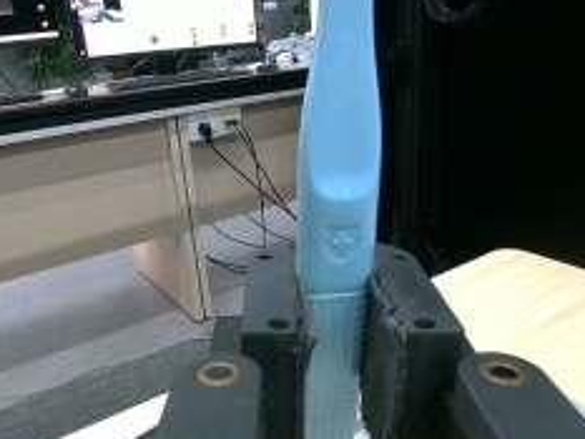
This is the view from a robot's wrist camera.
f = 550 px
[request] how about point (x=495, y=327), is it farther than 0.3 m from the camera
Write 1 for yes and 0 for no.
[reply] 1
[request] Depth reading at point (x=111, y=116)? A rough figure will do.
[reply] ~0.99 m
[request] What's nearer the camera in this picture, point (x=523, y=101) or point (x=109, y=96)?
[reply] point (x=109, y=96)
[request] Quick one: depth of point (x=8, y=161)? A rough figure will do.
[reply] ~1.31 m
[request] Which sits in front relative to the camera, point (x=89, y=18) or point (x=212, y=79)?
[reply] point (x=212, y=79)
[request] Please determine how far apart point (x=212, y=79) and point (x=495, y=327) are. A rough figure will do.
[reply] ~0.87 m
